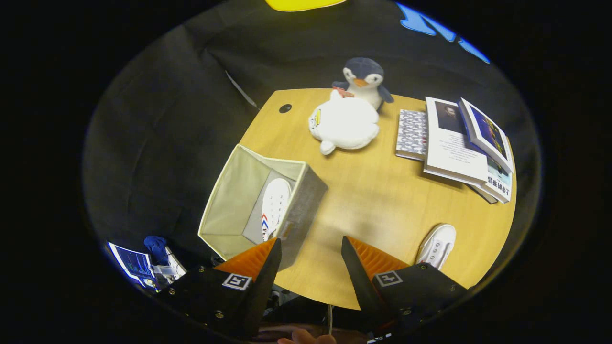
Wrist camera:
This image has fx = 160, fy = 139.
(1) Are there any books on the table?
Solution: Yes, there is a stack of books on the right side of the table.
(2) Can you tell how far the spot at (373, 191) is from the camera?
Solution: ~36.0 cm
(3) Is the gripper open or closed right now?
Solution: The gripper is open, with a clear gap between its two fingers.
(4) Which one's further back, pixel (398, 173) or pixel (295, 168)?
Solution: pixel (398, 173)
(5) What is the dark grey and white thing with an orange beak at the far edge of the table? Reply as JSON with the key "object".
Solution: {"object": "plush penguin"}
(6) whats closer to the camera pixel (265, 69) or pixel (230, 132)
Solution: pixel (265, 69)
(7) need distance the open storage box at (224, 205) to the spot at (373, 191)
Solution: ~36.6 cm
